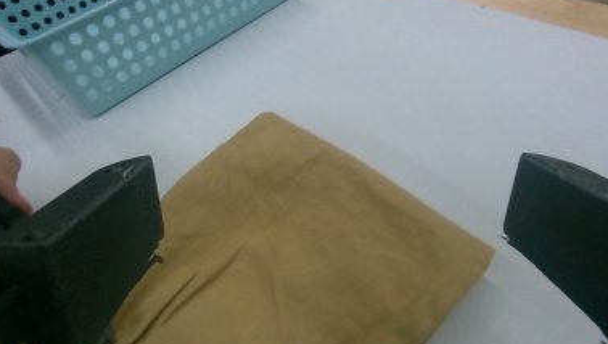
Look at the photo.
Query: Depth to the surface at (599, 237), please. (Unit: centimeters)
Result: around 6.6 centimetres
Query: Which sits closer to the camera, the surface at (106, 227) or the surface at (74, 169), in this frame?
Result: the surface at (106, 227)
Query: Less than 40 centimetres from the camera: is that where the surface at (587, 103) is?
Result: yes
Query: So how far away from us is the surface at (177, 200) in this picture in centimeters?
Result: around 22.7 centimetres
Query: If you measured from the camera, would the surface at (275, 179) or the surface at (41, 95) be closer?
Result: the surface at (275, 179)
Query: How far does the surface at (106, 227) sit from the surface at (599, 237) in centimeters?
Result: around 9.6 centimetres
